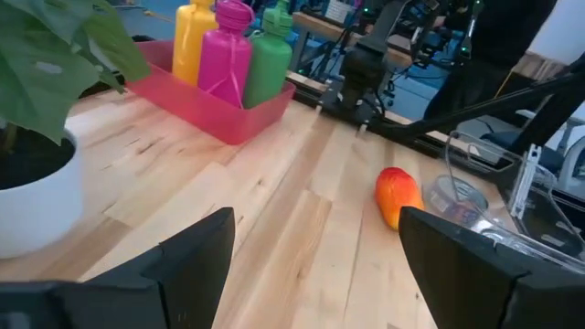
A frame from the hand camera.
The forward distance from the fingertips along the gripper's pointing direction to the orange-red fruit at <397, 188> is 27.8 cm.
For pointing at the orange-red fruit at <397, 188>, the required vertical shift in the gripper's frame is down.
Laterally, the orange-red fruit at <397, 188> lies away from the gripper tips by 13.1 cm right.
